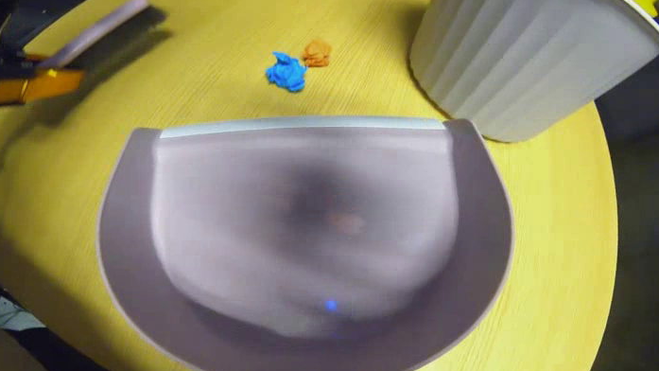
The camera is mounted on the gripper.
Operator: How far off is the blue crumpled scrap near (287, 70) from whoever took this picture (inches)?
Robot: Depth: 10.8 in.
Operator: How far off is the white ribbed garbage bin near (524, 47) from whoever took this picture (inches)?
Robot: Depth: 6.7 in.
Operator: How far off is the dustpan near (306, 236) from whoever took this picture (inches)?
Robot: Depth: 6.0 in.
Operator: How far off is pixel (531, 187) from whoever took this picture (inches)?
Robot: Depth: 11.0 in.
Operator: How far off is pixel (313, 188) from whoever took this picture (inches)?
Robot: Depth: 6.3 in.
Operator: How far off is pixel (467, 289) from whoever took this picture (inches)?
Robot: Depth: 4.7 in.
